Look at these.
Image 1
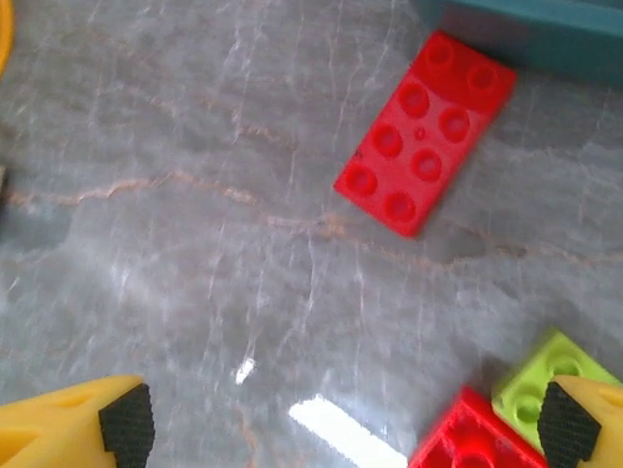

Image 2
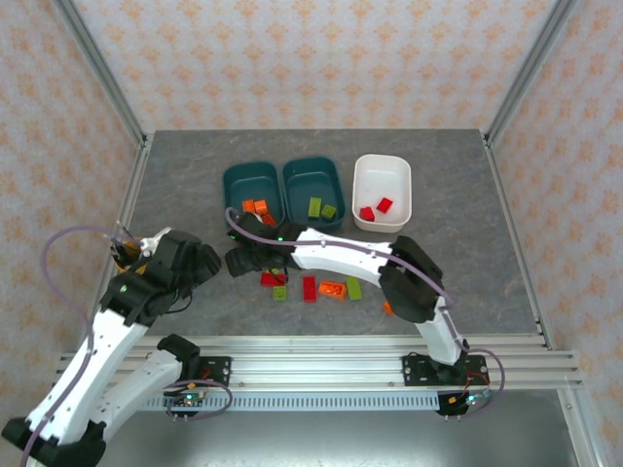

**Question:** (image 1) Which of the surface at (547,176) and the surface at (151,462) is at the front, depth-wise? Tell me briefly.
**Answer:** The nearer one is the surface at (547,176).

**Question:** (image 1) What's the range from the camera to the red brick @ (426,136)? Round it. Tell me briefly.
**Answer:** The camera is 16 cm from the red brick @ (426,136).

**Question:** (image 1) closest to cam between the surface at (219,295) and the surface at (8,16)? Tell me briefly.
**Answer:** The surface at (219,295) is the nearer one.

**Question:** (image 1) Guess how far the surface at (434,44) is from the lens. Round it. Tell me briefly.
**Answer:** 15 cm from the camera.

